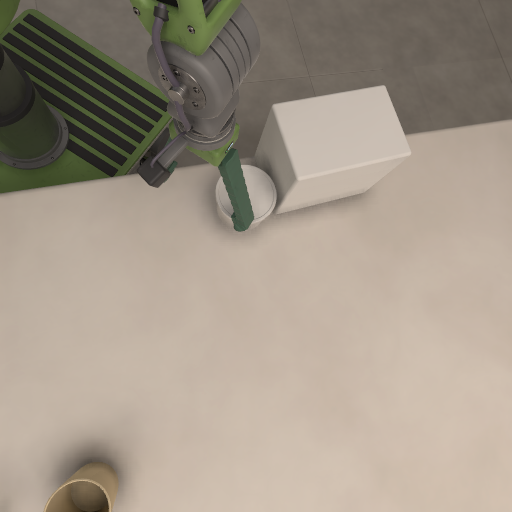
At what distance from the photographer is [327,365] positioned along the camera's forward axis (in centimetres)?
68.2

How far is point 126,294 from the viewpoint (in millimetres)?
644

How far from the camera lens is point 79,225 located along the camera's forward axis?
0.655 metres

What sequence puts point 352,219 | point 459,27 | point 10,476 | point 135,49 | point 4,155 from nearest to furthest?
point 10,476 → point 352,219 → point 4,155 → point 135,49 → point 459,27

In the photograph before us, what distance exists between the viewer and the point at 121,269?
0.652 m

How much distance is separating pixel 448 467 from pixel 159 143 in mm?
1077

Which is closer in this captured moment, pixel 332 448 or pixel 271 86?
pixel 332 448

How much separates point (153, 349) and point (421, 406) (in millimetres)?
538

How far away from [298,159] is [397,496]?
64.5cm

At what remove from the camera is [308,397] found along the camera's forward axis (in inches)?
26.10

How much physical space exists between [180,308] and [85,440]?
10.45 inches

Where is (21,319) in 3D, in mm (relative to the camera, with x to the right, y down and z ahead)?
(-408, 110, 606)

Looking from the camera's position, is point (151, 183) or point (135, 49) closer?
point (151, 183)

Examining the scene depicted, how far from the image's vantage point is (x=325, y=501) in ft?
2.069

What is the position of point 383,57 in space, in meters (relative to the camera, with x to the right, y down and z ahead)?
(0.680, -1.058, 1.857)

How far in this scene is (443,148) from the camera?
83.7cm

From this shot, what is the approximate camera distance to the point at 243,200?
533mm

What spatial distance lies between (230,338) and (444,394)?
0.454m

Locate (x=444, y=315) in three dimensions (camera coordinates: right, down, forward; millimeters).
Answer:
(404, 128, 747)

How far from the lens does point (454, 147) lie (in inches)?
33.22

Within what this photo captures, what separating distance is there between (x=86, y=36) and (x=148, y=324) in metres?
1.577

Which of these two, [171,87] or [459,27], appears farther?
[459,27]

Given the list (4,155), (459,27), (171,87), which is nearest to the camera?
(171,87)
